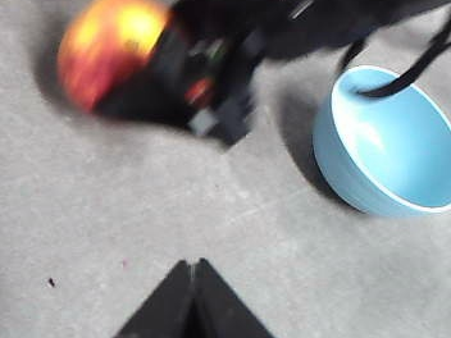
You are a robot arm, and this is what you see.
Ignoring sideways offset, the blue bowl at (387, 152) is ahead of the fingertips along the gripper's axis by 34.5cm.
I need to move sideways to line up with the blue bowl at (387, 152), and the move is 16.0cm right.
